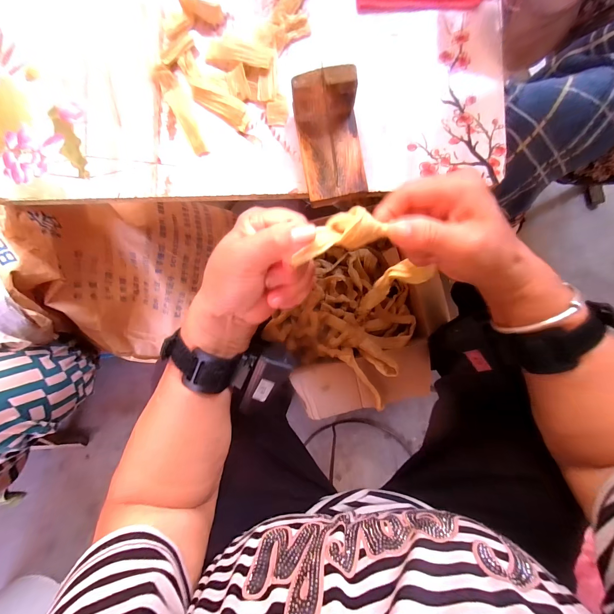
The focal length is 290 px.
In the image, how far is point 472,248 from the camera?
0.19m

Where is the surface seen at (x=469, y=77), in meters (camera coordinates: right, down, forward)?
(0.179, -0.252, 0.316)

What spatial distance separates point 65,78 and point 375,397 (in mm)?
688

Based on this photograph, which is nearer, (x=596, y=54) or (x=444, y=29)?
(x=444, y=29)

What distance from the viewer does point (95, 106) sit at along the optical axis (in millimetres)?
330

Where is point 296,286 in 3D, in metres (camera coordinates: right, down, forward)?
(-0.008, -0.016, 0.222)

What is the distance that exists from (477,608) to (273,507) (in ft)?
0.80

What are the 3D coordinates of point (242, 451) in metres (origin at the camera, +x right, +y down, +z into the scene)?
(-0.081, 0.180, 0.359)

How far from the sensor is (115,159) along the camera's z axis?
33.1 cm

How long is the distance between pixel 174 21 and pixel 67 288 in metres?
0.40

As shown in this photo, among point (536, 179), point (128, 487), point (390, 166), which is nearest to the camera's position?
point (128, 487)

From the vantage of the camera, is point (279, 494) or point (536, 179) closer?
point (279, 494)

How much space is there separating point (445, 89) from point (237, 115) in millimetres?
231

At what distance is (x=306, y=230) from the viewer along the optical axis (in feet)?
0.62

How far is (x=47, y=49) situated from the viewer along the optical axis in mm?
337

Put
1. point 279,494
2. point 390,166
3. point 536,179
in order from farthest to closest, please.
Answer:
point 536,179
point 279,494
point 390,166

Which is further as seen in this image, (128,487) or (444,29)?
(444,29)

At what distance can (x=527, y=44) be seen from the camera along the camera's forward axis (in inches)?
19.05

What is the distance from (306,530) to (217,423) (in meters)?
0.11

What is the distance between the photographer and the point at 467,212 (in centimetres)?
19.6

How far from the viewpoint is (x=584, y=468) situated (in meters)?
0.25

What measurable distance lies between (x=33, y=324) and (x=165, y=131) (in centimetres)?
33.3

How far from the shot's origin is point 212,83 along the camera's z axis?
320 millimetres
